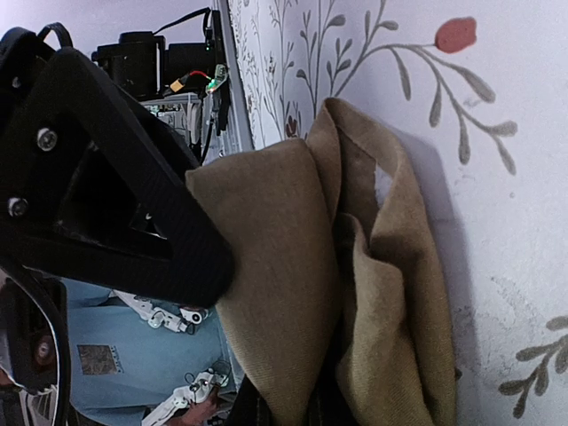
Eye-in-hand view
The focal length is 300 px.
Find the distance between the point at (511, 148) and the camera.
about 0.040 m
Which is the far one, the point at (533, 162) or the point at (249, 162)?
the point at (249, 162)
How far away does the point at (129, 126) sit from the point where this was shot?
about 0.065 m
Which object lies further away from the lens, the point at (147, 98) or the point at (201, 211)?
the point at (147, 98)
